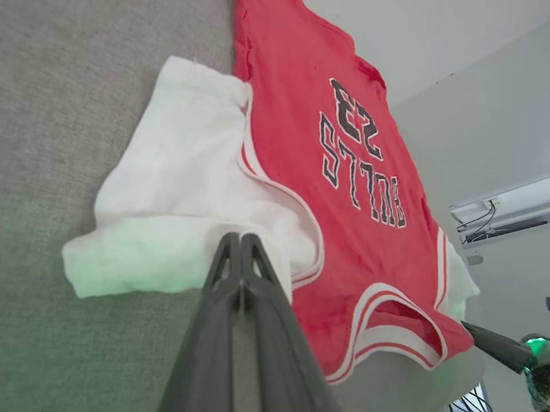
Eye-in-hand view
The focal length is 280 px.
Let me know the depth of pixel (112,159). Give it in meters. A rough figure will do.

It's roughly 0.12 meters from the lens.

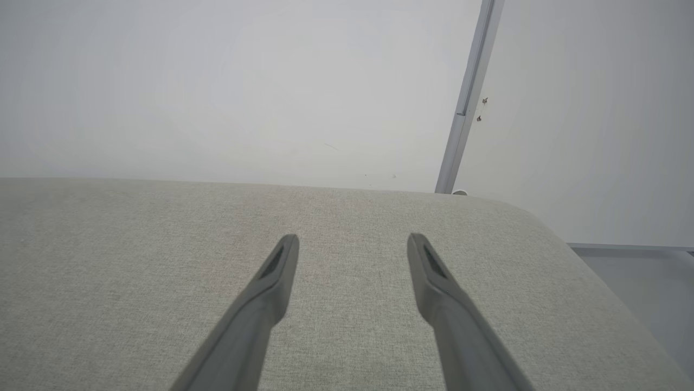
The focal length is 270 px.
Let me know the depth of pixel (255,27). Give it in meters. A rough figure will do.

It's roughly 0.45 meters from the lens.

